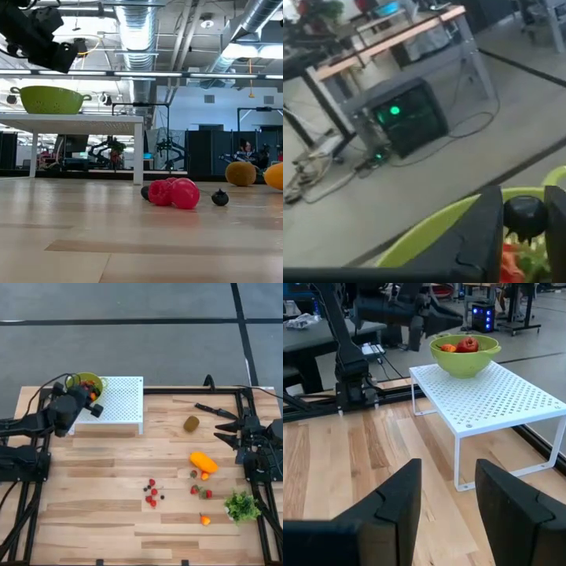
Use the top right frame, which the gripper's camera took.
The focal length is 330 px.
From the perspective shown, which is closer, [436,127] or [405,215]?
[405,215]

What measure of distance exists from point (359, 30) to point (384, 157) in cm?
118.7

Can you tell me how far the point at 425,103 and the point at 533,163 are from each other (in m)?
1.207

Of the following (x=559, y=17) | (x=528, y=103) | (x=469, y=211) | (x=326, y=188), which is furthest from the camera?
(x=559, y=17)

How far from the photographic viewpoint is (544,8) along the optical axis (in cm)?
340.7

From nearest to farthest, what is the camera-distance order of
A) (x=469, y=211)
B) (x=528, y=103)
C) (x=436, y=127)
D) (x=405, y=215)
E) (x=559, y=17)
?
(x=469, y=211) → (x=405, y=215) → (x=528, y=103) → (x=436, y=127) → (x=559, y=17)

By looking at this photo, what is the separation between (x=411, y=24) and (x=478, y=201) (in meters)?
3.024

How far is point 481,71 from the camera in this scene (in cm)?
327.1

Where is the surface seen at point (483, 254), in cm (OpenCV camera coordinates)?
(1.1, 2.1, 6.1)

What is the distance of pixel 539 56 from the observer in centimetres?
362.8

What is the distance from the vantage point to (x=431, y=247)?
0.219ft

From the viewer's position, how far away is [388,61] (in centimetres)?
441.9

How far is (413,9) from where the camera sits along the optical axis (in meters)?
3.233

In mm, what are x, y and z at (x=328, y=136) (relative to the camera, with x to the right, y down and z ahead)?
(-1019, -56, 3893)

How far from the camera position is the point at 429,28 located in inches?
113.74

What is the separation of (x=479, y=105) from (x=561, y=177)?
10.241ft

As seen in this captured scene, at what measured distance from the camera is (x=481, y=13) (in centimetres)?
462.9

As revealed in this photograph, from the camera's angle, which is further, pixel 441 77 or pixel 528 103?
pixel 441 77

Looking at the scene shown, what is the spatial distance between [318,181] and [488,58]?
255.3 centimetres

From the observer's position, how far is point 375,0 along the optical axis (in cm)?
372.4

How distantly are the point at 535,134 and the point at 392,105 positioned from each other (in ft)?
4.057

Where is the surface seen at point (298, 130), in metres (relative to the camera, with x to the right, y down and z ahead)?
(-1.285, -0.117, 3.809)

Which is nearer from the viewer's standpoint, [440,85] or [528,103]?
[528,103]
